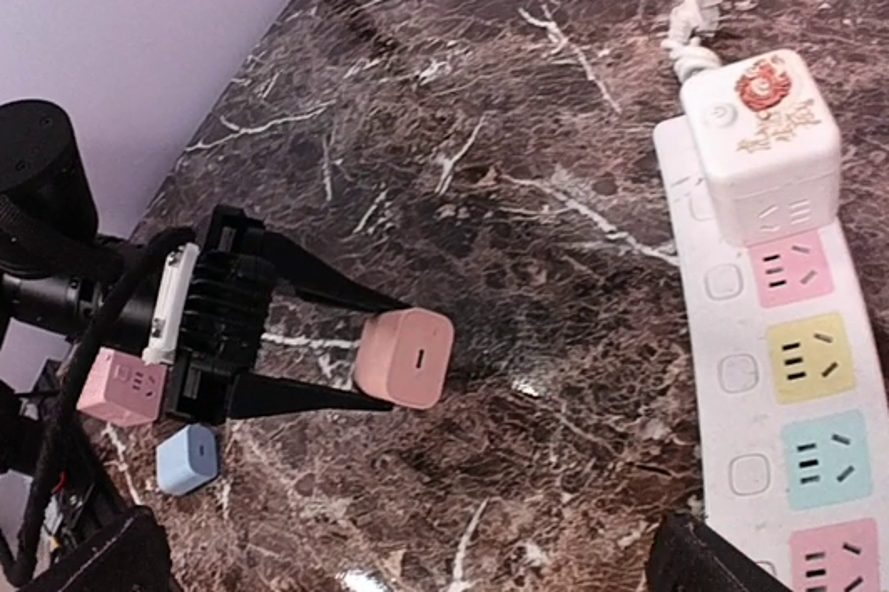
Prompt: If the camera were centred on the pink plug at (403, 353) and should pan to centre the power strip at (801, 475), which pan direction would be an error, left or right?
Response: left

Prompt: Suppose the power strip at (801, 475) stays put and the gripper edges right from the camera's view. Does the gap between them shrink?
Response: yes

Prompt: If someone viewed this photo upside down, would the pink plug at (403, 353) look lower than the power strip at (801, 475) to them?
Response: yes

